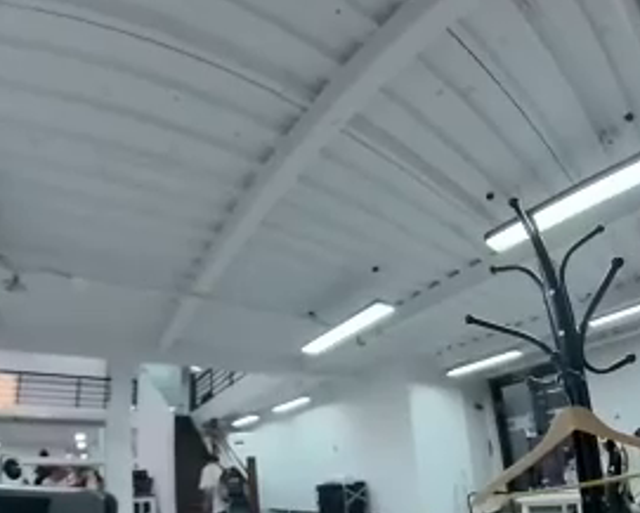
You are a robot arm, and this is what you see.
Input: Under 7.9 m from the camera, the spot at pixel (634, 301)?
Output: yes
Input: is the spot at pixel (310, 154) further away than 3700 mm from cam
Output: no
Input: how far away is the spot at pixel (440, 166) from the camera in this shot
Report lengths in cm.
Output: 225.9
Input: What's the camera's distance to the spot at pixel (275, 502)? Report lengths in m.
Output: 4.928
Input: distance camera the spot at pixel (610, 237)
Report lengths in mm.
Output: 2807
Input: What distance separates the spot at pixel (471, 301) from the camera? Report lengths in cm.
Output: 391.5
